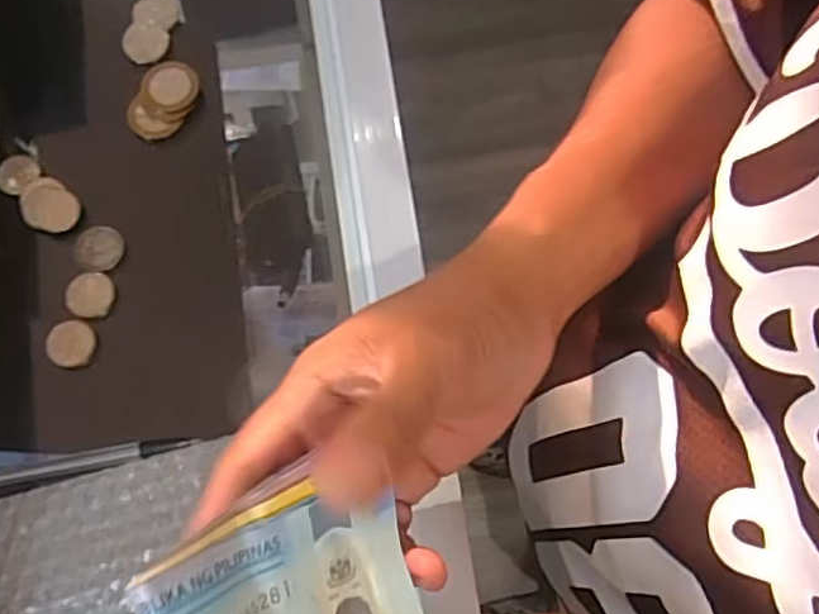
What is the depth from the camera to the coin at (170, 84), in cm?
40.6
